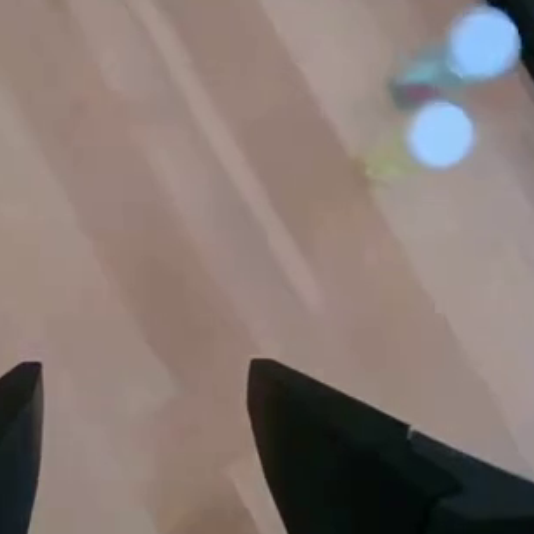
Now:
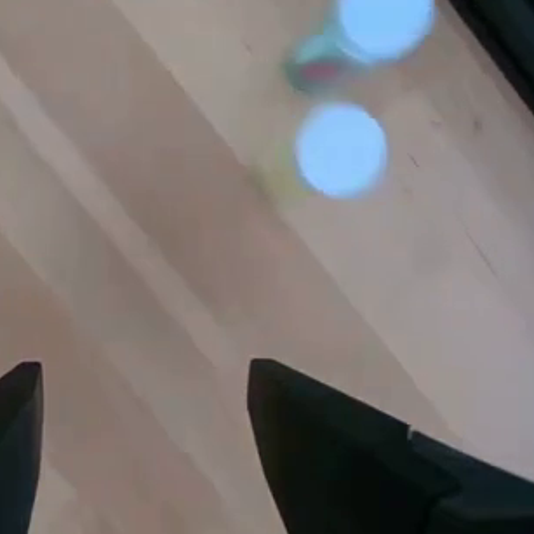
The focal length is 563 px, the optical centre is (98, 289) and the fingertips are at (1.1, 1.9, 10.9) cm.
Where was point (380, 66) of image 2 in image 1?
[472, 82]
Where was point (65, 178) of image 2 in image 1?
[216, 148]
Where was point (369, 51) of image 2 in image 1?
[467, 67]
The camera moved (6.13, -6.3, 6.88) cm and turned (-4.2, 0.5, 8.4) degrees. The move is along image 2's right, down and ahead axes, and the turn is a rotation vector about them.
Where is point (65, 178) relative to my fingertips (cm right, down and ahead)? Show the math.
In image 1: (216, 148)
Lens distortion: small
Without the rotation = (216, 148) rotated by (4.2, -0.5, -8.4) degrees = (188, 88)
Disparity in x = 188 - 65 = 123 px
Pixels from centre = 188 - 98 = 90 px
Depth = (focal length * move right - pixels from centre * move ahead) / disparity = (563 * 6.13 - 90 * 6.88) / 123 = (3451.19 - 619.2) / 123 = 2831.99 / 123 = 23.0 cm
Right of the camera = (x - centre x) * depth / focal length = (65 - 98) * 23.0 / 563 = -1.3 cm
Down from the camera = (y - centre y) * depth / focal length = (178 - 289) * 23.0 / 563 = -4.5 cm
Offset = (right, down, depth) - fingertips = (-1.3, -4.5, 23.0) - (1.1, 1.9, 10.9) = (-2.4, -6.4, 12.1) cm
Would the fingertips close on that exact spot? no
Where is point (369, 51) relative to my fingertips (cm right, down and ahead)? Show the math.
In image 1: (467, 67)
Lens distortion: small
Without the rotation = (467, 67) rotated by (4.2, -0.5, -8.4) degrees = (433, -34)
Disparity in y = -34 - 51 = -85 px
Pixels from centre = -34 - 289 = -323 px
Depth = (focal length * move down - pixels from centre * move ahead) / disparity = (563 * (-6.3) - (-323) * 6.88) / (-85) = (-3546.9 - (-2222.24)) / (-85) = -1324.66 / (-85) = 15.6 cm
Right of the camera = (x - centre x) * depth / focal length = (369 - 98) * 15.6 / 563 = 7.5 cm
Down from the camera = (y - centre y) * depth / focal length = (51 - 289) * 15.6 / 563 = -6.6 cm
Offset = (right, down, depth) - fingertips = (7.5, -6.6, 15.6) - (1.1, 1.9, 10.9) = (6.4, -8.5, 4.7) cm
Would the fingertips close on that exact spot? no
